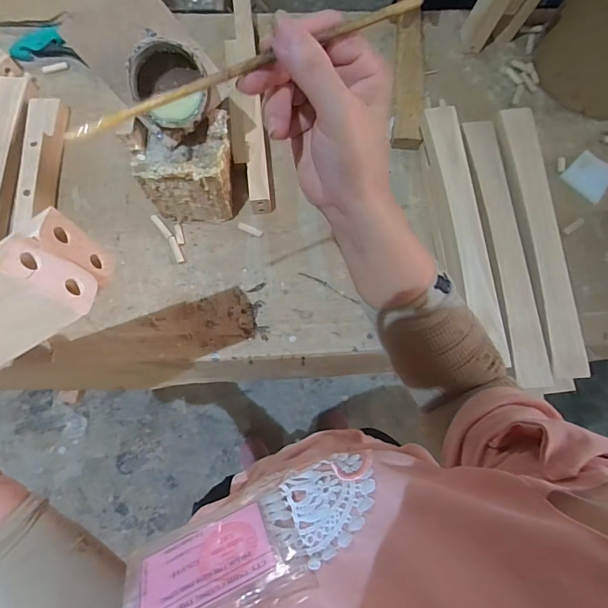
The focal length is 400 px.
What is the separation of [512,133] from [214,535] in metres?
0.613

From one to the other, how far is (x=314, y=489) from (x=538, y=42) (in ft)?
2.781

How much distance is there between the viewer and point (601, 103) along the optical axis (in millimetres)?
671

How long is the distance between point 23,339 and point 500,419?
12.23 inches

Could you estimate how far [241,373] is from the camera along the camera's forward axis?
1.954 feet

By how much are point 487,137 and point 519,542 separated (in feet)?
1.814

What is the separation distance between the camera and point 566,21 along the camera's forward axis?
630 millimetres

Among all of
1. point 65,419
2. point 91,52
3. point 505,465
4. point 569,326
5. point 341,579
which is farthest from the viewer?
point 65,419

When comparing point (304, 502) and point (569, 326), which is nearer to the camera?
point (304, 502)

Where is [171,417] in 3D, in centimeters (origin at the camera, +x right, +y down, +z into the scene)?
(-44.0, 37.8, 134.4)

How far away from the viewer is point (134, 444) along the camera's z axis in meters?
1.319

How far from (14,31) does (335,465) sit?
35.47 inches

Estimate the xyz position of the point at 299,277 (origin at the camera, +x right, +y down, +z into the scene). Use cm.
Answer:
(-0.7, -4.0, 60.1)

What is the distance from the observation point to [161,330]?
569 mm

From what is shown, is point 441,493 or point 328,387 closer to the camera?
point 441,493

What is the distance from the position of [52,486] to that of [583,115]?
1.669m

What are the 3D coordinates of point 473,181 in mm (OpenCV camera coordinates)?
(237, -171, 564)

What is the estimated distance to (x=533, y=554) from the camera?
0.604 ft

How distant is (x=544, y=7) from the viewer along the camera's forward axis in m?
0.736

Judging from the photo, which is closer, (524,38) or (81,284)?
(81,284)

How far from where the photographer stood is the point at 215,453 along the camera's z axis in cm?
132.5

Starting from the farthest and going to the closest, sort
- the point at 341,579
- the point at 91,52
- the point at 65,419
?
the point at 65,419
the point at 91,52
the point at 341,579

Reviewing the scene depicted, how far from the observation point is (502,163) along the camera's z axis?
1.872 feet
